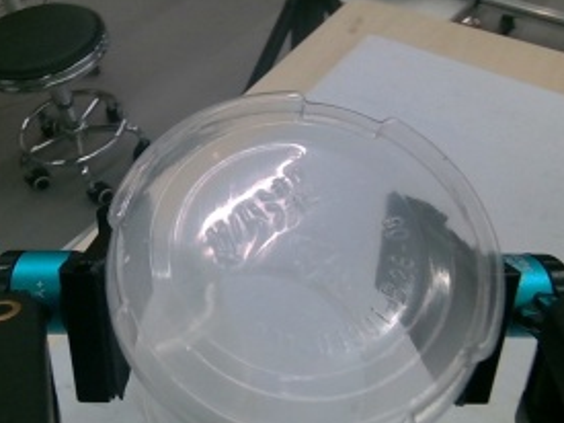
Q1. Check if pixel column 99, row 118 is closer to camera than pixel column 140, row 66.
A1. yes

Q2. Which one's nearer, pixel column 364, row 286 or pixel column 495, row 175? Reply in plain English.
A2. For pixel column 364, row 286 versus pixel column 495, row 175, closer to the camera is pixel column 364, row 286.

Q3. What's the camera depth reading for pixel column 320, row 19? Reply in plain English.
A3. Pixel column 320, row 19 sits 1.41 metres from the camera.

Q4. What's the camera depth reading for pixel column 44, row 165? Reply in plain English.
A4. The camera's distance to pixel column 44, row 165 comes out to 1.32 metres.

Q5. Checking: how far is pixel column 158, row 222 from my camera right now? Reply in plain English.
A5. Pixel column 158, row 222 sits 0.09 metres from the camera.

Q6. distance from pixel column 44, row 165 to pixel column 495, row 175? Reply in plain English.
A6. The 3D distance between pixel column 44, row 165 and pixel column 495, row 175 comes to 1.29 metres.

